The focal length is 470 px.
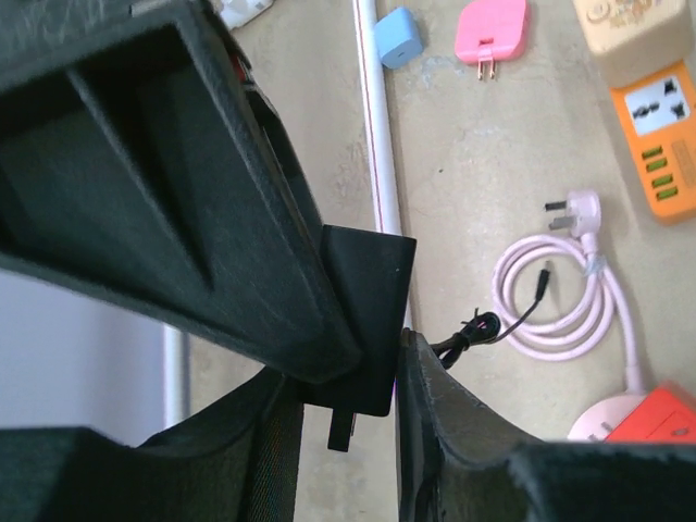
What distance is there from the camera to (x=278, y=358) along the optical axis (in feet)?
0.347

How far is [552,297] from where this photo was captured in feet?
1.212

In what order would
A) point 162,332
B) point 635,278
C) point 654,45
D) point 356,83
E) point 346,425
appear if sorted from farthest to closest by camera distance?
point 162,332
point 356,83
point 635,278
point 654,45
point 346,425

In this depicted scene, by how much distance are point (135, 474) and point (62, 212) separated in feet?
0.247

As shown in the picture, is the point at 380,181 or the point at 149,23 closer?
the point at 149,23

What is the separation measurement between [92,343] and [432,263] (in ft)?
1.507

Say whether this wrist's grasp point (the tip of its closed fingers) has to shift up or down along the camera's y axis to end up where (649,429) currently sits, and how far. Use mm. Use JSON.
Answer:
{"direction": "down", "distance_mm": 68}

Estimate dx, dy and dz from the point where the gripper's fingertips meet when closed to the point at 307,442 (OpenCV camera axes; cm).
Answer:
(-4.8, 17.3, 36.7)

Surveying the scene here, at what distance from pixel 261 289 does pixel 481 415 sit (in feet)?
0.169

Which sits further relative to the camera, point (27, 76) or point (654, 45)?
point (654, 45)

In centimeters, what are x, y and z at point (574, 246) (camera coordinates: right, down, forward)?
(17.7, -1.1, 35.2)

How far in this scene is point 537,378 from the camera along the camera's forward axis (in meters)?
0.369

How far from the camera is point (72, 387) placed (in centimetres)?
59.7

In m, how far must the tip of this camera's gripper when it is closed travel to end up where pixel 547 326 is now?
0.265

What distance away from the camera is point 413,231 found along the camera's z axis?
1.515 ft

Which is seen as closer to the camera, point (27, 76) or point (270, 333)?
point (27, 76)

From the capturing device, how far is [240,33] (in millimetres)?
689

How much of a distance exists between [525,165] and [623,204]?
87mm

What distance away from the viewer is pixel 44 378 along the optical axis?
57.8cm

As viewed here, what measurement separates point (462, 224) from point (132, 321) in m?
0.481

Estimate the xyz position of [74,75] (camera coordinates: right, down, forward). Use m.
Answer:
(-0.047, -0.032, 0.084)

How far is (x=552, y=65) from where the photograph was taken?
393mm

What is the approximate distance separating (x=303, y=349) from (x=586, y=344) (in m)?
0.311

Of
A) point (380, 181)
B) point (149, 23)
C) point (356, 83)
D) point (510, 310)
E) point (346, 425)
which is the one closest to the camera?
point (149, 23)

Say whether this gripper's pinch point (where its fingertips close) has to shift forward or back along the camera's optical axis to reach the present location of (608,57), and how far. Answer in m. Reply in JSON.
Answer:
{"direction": "forward", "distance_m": 0.141}

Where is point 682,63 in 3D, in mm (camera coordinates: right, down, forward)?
(231, -137, 305)

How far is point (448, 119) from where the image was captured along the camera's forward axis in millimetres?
451
